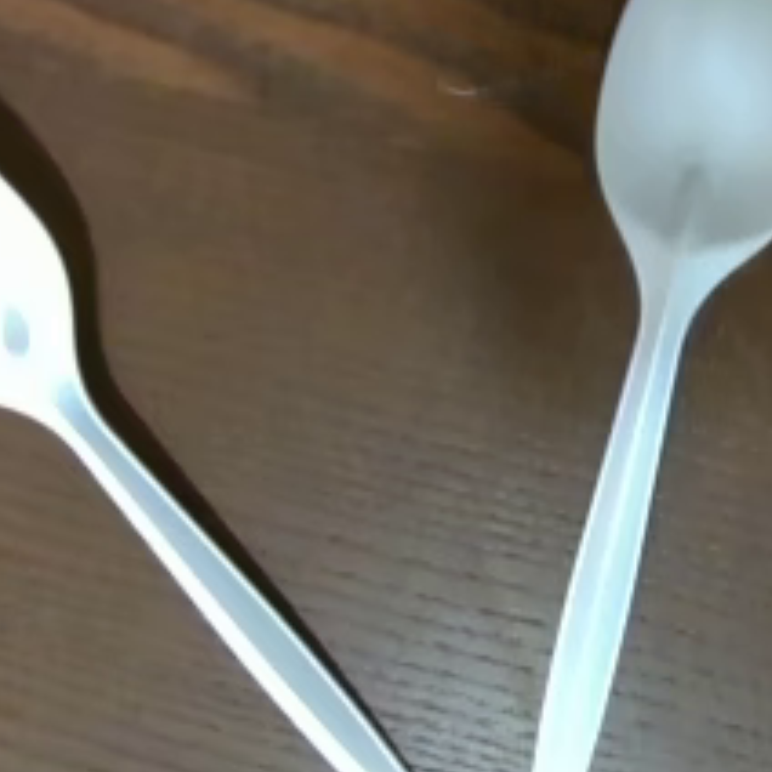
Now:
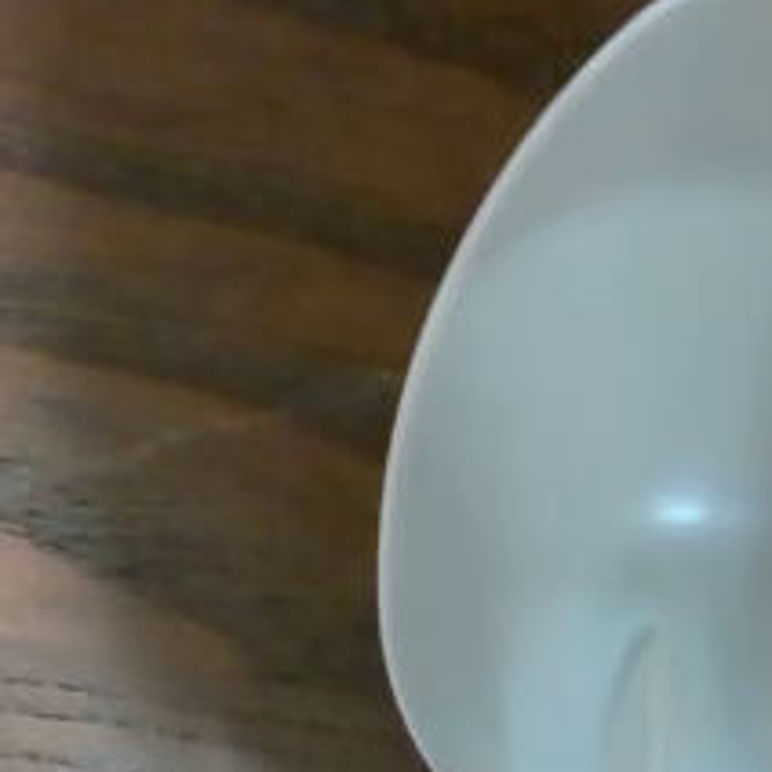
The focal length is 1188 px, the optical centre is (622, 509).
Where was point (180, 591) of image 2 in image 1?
[561, 135]
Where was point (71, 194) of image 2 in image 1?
out of view
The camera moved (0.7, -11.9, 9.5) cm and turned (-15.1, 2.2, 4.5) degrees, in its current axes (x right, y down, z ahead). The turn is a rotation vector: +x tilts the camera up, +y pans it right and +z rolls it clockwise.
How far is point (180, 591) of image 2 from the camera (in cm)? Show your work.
Same point in image 1: (561, 135)
Lens distortion: small
Without the rotation = (561, 135) rotated by (15.1, -2.2, -4.5) degrees = (457, -243)
Shift in y = -243 - 591 = -834 px
Pixels from centre = -243 - 509 = -752 px
Depth = (focal length * move down - pixels from centre * move ahead) / shift = (1188 * (-11.9) - (-752) * 9.5) / (-834) = (-14137.2 - (-7144)) / (-834) = -6993.2 / (-834) = 8.4 cm
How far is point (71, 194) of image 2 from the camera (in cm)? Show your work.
Same point in image 1: out of view, so can't triangulate
Estimated depth: about 7.3 cm
